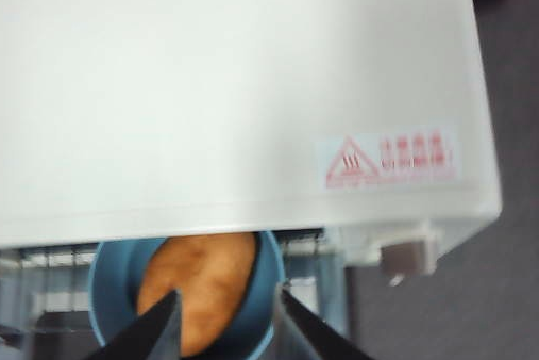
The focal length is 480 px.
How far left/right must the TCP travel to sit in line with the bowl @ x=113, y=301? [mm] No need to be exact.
74 millimeters left

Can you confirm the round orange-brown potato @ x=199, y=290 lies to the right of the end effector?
no

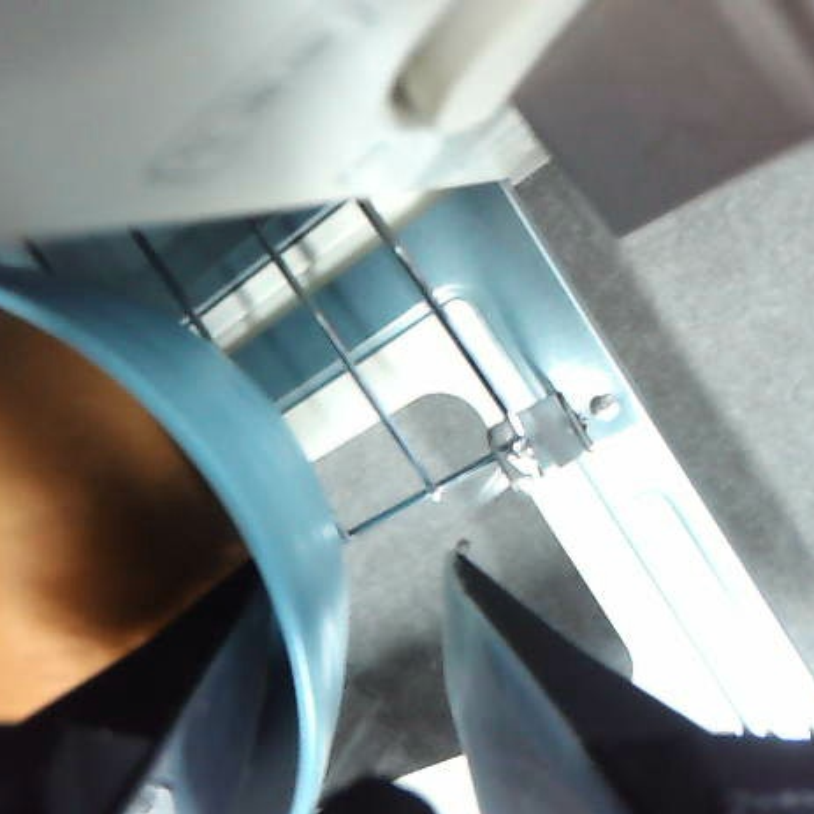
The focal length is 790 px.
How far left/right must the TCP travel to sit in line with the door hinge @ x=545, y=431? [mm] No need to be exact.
41 millimeters right

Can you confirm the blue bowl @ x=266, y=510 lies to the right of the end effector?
no

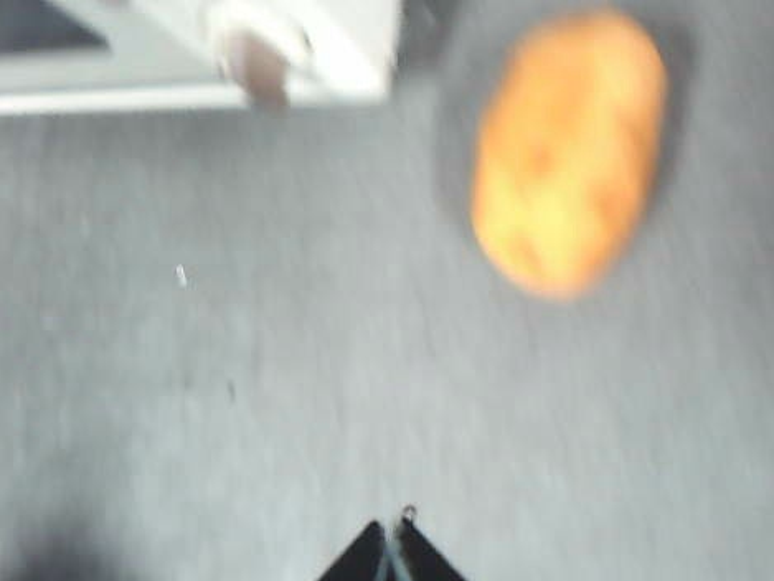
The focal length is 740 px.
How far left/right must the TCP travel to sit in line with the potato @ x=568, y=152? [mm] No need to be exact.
61 millimeters right

